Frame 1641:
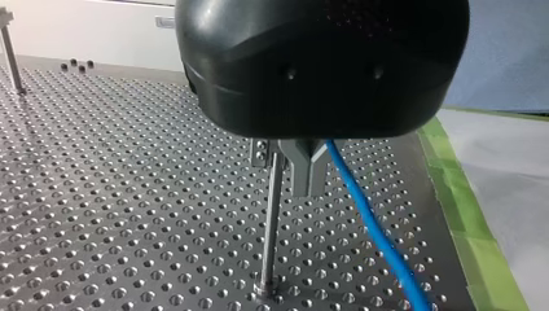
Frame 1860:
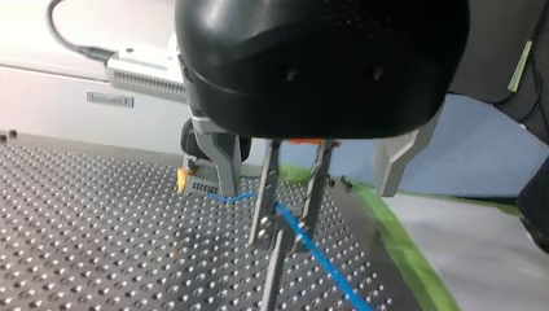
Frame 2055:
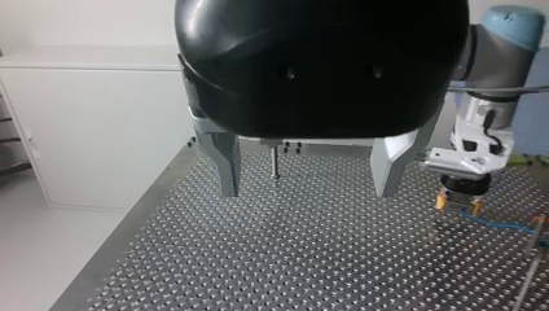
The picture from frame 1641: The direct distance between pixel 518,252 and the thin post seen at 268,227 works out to 24 centimeters.
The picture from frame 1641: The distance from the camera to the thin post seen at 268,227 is 26 centimeters.
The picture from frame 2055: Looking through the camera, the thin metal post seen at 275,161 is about 81 centimeters away.
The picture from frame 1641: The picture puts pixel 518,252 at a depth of 35 centimeters.
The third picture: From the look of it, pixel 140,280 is 60 centimeters from the camera.
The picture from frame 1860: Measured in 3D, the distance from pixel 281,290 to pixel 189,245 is 10 centimeters.
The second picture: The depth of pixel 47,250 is 34 centimeters.
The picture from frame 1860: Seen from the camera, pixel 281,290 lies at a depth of 35 centimeters.
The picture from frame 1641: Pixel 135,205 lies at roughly 36 centimeters from the camera.
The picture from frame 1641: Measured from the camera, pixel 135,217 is 35 centimeters away.
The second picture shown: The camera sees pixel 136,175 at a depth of 53 centimeters.
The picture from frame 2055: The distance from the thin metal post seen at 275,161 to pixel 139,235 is 30 centimeters.
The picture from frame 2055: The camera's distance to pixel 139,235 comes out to 69 centimeters.
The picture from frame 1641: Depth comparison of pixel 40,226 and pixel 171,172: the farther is pixel 171,172.
